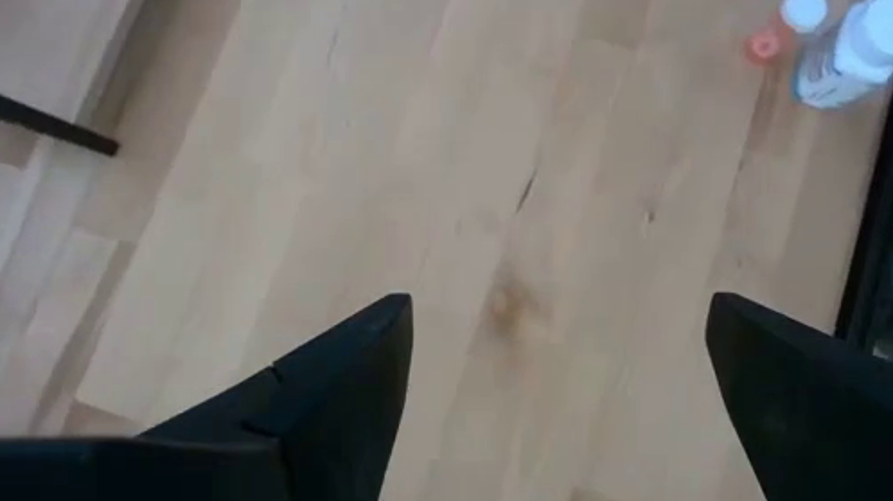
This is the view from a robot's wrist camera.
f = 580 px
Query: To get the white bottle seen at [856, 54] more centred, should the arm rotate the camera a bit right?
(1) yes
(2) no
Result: (1) yes
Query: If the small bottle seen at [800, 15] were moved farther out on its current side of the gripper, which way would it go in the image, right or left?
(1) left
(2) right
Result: (2) right
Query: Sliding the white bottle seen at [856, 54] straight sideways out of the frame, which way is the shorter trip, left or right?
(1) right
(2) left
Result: (1) right
